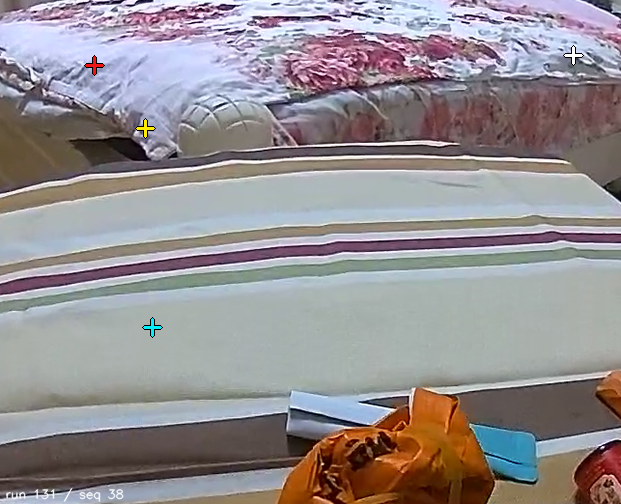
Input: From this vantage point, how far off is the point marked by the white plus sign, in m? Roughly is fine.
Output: 1.13 meters
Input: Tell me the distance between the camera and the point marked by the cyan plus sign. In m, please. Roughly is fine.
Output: 0.26 meters
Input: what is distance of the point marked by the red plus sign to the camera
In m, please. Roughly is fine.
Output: 0.73 meters
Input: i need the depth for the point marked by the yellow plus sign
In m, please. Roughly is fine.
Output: 0.59 meters
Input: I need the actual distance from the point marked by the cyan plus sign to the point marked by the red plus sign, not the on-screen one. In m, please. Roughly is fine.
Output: 0.59 meters
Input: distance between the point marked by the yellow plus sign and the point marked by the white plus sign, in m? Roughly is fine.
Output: 0.94 meters
